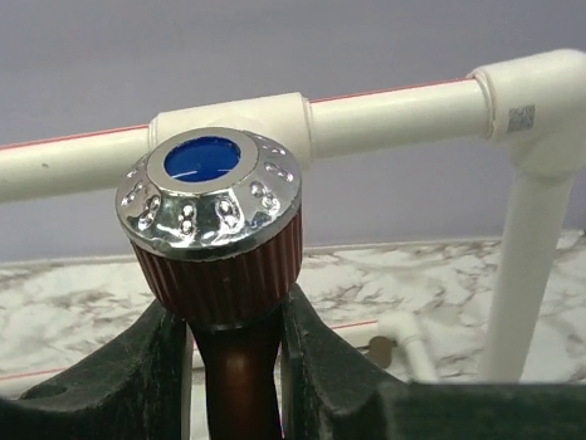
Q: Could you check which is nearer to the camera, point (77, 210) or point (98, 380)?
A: Point (98, 380)
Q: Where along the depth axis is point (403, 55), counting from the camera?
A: 57.9cm
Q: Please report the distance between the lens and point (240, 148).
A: 10.5cm
